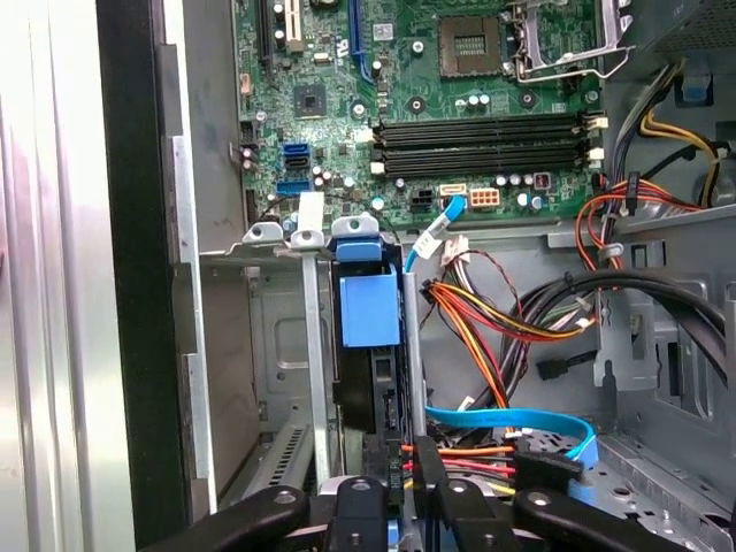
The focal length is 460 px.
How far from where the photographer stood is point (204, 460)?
159mm

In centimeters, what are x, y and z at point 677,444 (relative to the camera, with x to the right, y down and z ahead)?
(17.4, 9.1, 25.2)

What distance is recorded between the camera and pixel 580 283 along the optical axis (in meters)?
0.266

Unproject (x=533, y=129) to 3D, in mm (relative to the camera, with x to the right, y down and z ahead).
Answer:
(109, -101, 299)

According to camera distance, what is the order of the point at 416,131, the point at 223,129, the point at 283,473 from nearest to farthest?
the point at 283,473
the point at 223,129
the point at 416,131

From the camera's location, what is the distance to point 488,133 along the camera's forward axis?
0.982ft

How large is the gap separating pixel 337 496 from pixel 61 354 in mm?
309

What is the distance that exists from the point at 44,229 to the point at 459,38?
1.059 ft

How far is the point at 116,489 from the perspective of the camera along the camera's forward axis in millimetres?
330

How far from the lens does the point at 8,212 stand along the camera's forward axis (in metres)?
0.326

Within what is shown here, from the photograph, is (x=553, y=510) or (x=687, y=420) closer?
(x=553, y=510)

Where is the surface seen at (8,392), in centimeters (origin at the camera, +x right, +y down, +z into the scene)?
(-26.2, 8.1, 32.8)

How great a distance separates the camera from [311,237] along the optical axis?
16.7 cm

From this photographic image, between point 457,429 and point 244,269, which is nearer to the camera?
point 457,429

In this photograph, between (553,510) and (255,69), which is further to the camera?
(255,69)

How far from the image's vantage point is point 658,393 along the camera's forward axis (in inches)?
10.49

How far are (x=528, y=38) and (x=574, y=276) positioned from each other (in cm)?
16.1

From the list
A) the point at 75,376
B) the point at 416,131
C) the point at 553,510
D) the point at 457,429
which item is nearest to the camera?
the point at 553,510

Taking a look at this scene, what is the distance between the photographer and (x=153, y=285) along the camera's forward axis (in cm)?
15.2

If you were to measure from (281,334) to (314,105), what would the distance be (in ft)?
0.521

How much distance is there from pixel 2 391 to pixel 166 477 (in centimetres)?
26.4

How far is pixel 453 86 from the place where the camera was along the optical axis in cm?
30.6

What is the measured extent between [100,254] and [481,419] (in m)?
0.285
